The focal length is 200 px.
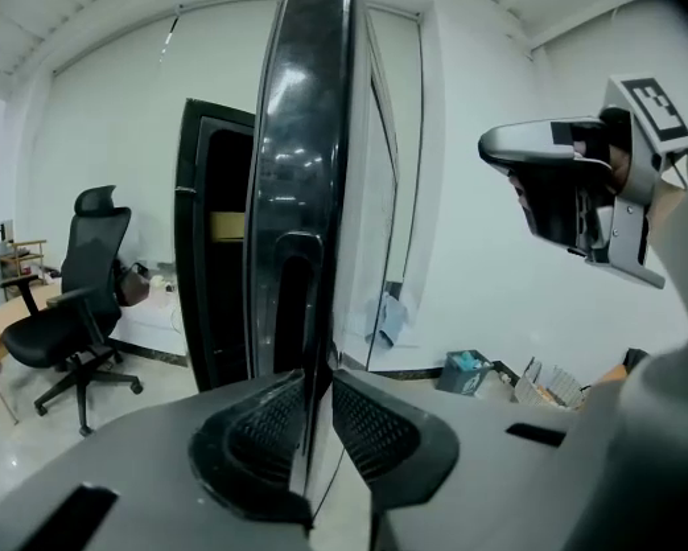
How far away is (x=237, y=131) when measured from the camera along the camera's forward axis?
0.182 m

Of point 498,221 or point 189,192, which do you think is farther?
point 498,221

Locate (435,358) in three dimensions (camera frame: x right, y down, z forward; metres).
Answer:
(0.604, 0.542, 1.226)

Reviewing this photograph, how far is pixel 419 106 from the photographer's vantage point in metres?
0.993

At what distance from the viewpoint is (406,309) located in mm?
1251

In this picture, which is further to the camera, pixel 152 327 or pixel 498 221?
pixel 498 221

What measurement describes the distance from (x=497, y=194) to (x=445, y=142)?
456mm

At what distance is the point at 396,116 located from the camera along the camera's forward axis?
3.258 feet

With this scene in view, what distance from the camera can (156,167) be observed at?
79.5 centimetres

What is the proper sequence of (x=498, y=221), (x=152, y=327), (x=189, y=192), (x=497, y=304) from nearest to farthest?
(x=189, y=192), (x=152, y=327), (x=498, y=221), (x=497, y=304)

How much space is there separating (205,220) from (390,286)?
1.289 metres

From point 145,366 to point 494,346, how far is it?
7.904 feet

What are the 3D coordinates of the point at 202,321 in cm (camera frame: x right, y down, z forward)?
(-17.3, 5.9, 20.8)

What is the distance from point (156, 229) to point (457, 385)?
79.87 inches

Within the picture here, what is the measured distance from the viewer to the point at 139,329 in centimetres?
82.6

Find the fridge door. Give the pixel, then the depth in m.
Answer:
[307, 155], 0.085 m

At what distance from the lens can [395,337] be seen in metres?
1.071

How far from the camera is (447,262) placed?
3.457 ft
